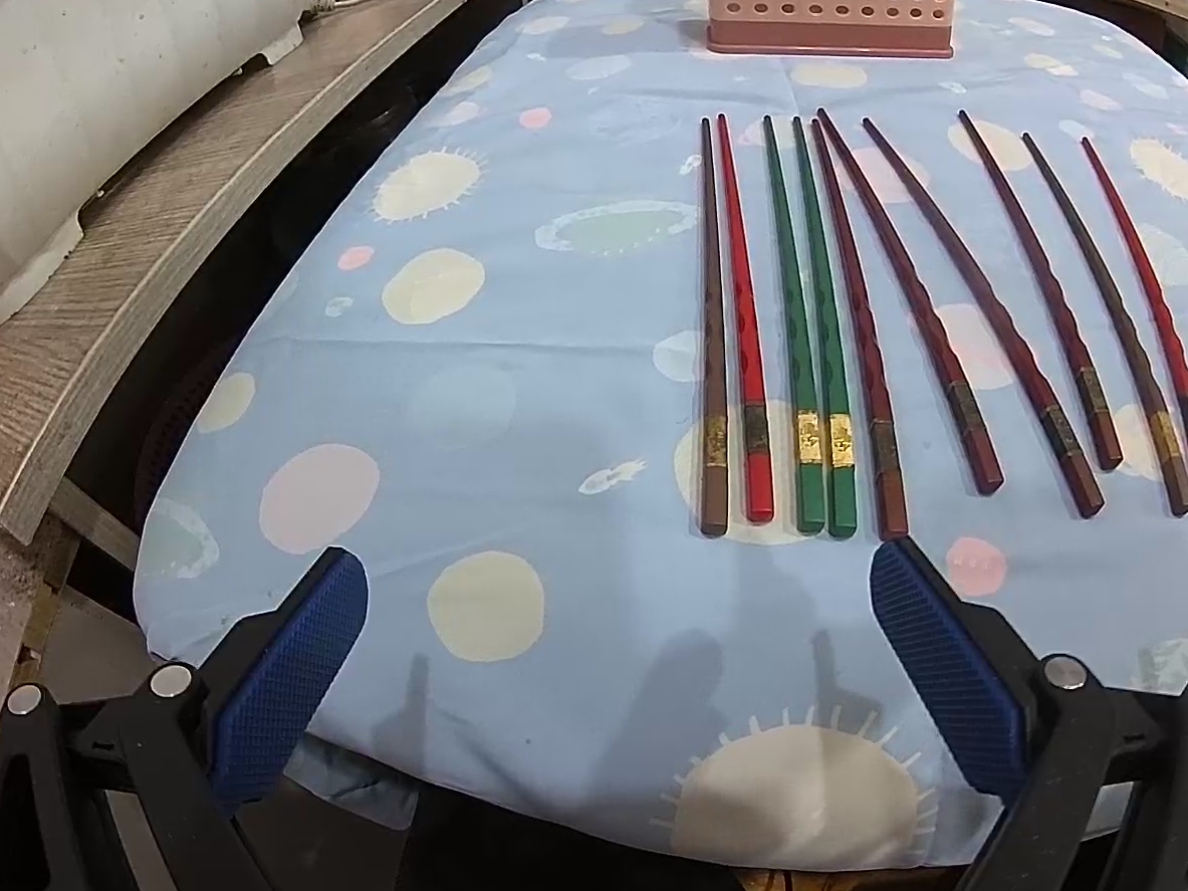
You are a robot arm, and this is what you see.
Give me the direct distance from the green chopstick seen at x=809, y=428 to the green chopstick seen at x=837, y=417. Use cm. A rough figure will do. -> 1 cm
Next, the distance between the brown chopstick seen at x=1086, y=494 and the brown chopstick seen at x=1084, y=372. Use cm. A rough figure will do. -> 5 cm
